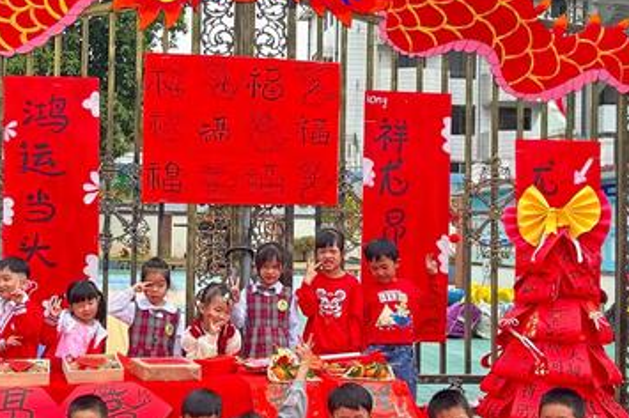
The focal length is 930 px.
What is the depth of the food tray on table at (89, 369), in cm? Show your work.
Edge pixels: (62, 371), (124, 367)
True span ≈ 28.1 cm
Span in the image = √((124 - 62)² + (371 - 367)²) = 62 px
Distance = focal length × true span / span in the image = 930 × 28.1 / 62 = 421.5 cm
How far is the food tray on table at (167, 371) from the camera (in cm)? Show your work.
Edge pixels: (126, 369), (201, 370)
True span ≈ 34.8 cm
Span in the image = √((201 - 126)² + (370 - 369)²) = 75 px
Distance = focal length × true span / span in the image = 930 × 34.8 / 75 = 431.5 cm
